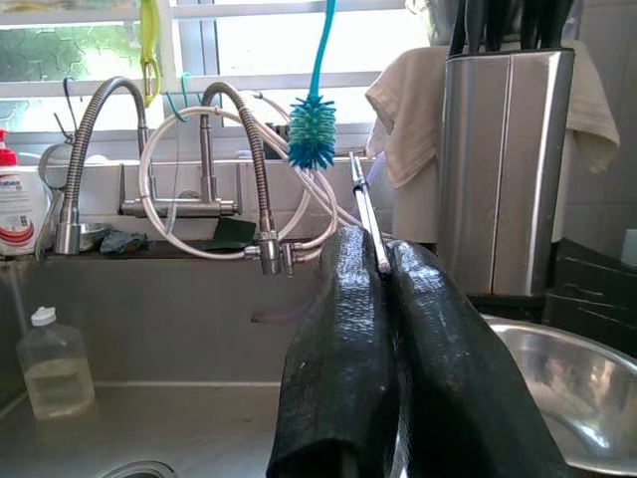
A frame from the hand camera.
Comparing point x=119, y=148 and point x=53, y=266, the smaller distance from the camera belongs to point x=53, y=266.
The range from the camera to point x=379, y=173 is 59.6 cm.
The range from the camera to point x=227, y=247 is 59.2 cm.
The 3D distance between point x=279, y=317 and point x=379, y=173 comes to 26.4 cm.
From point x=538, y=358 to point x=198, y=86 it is 56.8 cm.
